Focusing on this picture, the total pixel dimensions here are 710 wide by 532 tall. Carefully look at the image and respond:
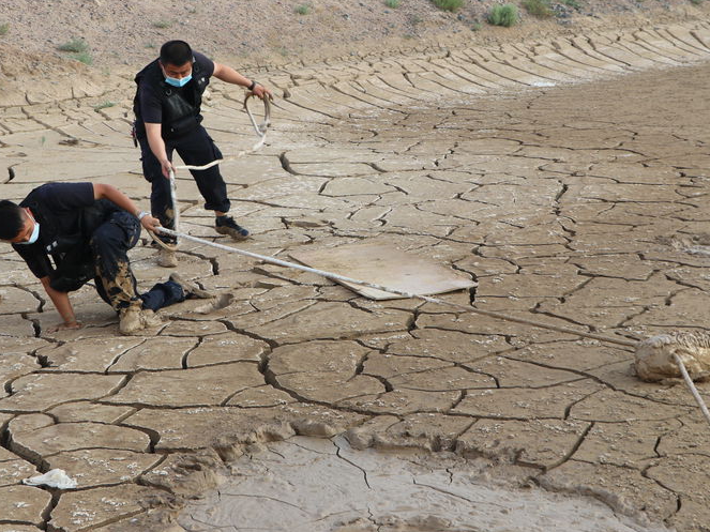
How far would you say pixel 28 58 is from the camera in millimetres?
10133

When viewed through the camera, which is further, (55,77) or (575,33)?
(575,33)

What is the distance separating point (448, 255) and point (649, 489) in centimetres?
254

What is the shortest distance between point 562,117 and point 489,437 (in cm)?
611

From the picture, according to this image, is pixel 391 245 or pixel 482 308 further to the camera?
pixel 391 245

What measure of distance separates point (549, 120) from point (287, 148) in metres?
2.38

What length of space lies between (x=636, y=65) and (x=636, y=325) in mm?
8195

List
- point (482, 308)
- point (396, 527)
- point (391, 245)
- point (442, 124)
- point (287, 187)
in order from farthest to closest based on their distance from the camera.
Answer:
point (442, 124), point (287, 187), point (391, 245), point (482, 308), point (396, 527)

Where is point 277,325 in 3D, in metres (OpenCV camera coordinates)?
(-0.34, 0.27, 4.55)

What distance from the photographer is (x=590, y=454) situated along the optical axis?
3231 millimetres

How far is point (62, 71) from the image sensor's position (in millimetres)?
10103

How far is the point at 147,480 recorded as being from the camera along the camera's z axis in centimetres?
330

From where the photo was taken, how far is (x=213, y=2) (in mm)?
11759

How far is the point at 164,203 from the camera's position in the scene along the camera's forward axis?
576cm

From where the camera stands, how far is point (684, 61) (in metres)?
11.9

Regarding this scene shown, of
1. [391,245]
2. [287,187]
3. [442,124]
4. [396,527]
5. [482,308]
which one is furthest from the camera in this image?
[442,124]

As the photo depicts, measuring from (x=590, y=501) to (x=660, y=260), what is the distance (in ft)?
7.62

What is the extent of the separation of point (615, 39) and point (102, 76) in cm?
623

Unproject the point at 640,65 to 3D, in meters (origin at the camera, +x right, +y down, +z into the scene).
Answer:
(3.36, -2.35, 11.73)

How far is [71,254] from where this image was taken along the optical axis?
4.55 metres

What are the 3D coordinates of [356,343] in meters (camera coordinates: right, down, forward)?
(0.01, 0.33, 4.29)

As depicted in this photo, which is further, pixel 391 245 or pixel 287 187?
pixel 287 187

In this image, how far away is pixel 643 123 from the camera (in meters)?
8.50
